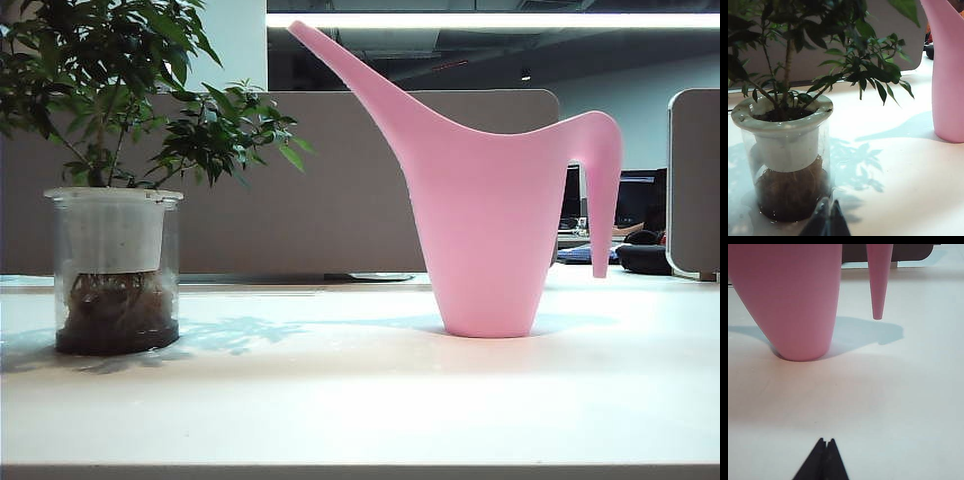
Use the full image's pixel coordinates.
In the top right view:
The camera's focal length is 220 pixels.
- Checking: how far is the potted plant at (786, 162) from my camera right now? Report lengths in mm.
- About 249 millimeters.
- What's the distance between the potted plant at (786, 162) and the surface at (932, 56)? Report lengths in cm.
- About 108.5 centimeters.
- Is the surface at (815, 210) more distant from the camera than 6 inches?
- Yes.
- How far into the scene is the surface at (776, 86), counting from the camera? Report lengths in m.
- About 0.231 meters.
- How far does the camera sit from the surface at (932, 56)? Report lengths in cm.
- About 113.6 centimeters.
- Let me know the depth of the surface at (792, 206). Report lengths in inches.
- About 10.7 inches.
